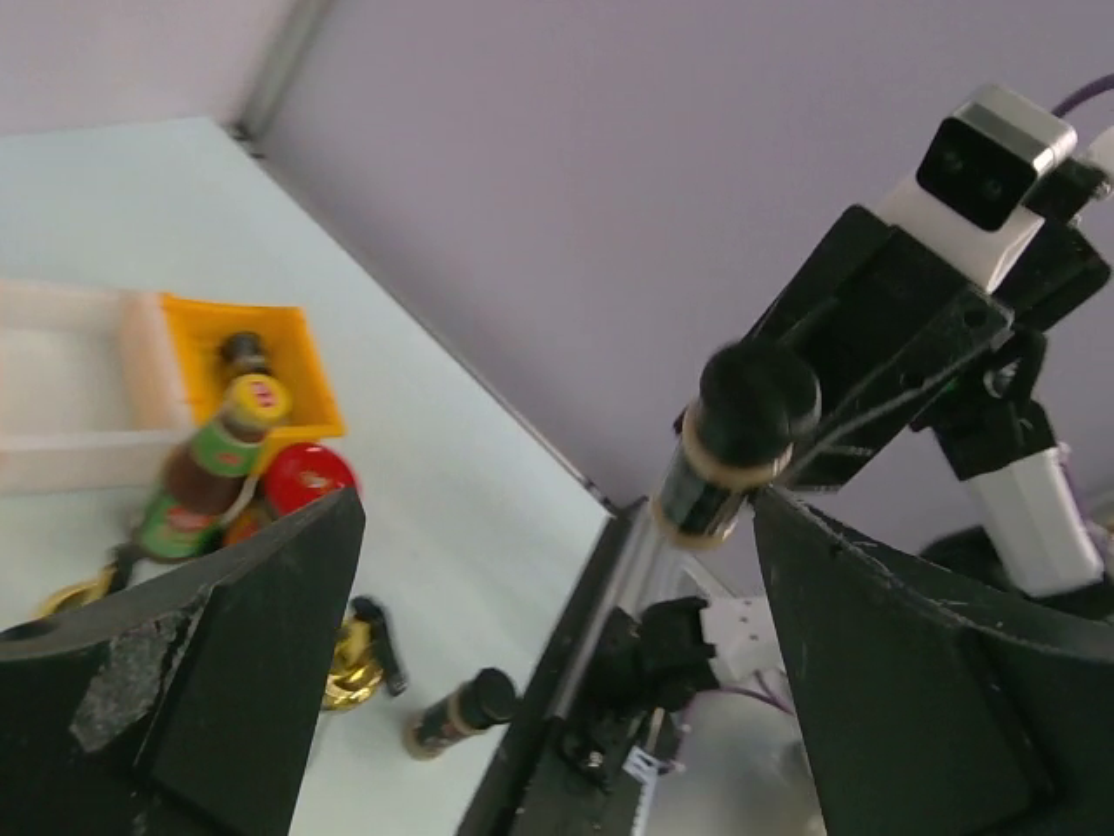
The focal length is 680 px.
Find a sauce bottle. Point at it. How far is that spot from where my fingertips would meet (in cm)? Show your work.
Where the fingertips would meet: pixel (554, 504), depth ≈ 14.9 cm
Sauce bottle: pixel (206, 471), depth ≈ 43.6 cm
Forward = object depth − fingertip depth = 43.6 − 14.9 = 28.7 cm
Right of the fingertips ≈ -22.8 cm
Down from the fingertips ≈ 1.3 cm
Distance = √(forward² + right² + down²) = √(28.7² + (-22.8)² + 1.3²) = 36.7 cm
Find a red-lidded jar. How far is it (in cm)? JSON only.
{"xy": [307, 471], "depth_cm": 46.3}
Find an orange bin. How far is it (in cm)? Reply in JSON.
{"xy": [199, 326], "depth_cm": 61.1}
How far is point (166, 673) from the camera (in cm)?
7.9
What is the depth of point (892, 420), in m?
0.283
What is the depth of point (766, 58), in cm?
68.9
